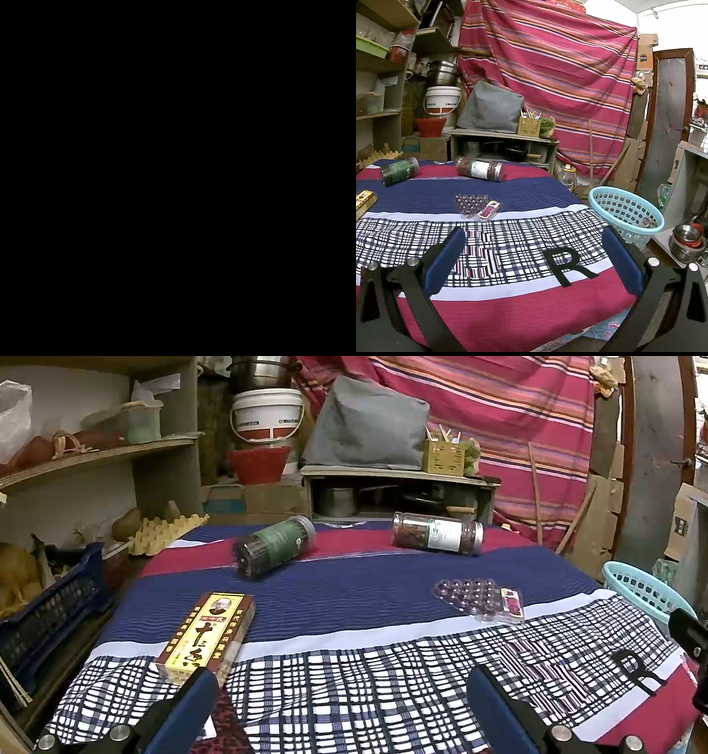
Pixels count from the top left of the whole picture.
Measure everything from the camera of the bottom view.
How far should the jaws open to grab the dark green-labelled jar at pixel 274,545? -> around 5.8cm
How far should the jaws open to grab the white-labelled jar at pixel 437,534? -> around 5.4cm
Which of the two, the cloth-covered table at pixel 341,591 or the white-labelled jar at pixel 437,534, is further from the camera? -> the white-labelled jar
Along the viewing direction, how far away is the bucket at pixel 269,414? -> around 104.9cm
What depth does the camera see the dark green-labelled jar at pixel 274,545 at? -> around 39.6cm
